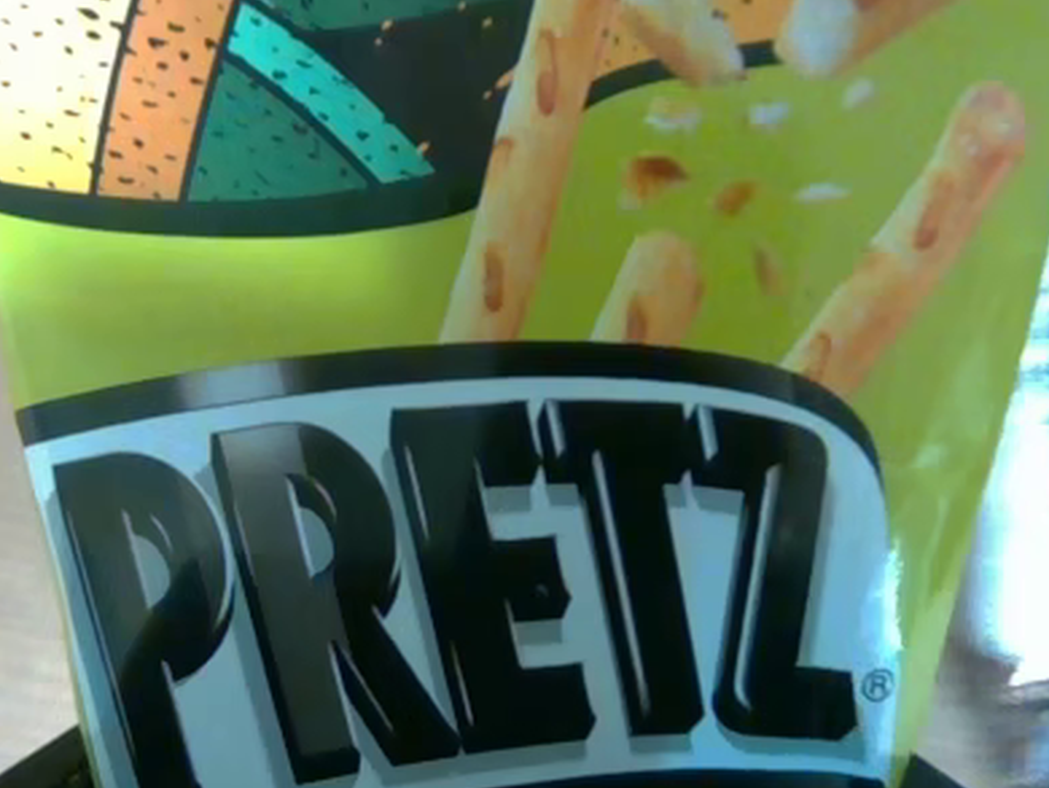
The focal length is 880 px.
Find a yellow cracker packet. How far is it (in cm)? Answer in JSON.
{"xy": [509, 463], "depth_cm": 6.1}
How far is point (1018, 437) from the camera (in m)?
0.143
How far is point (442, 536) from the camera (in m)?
0.062
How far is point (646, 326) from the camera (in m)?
0.060
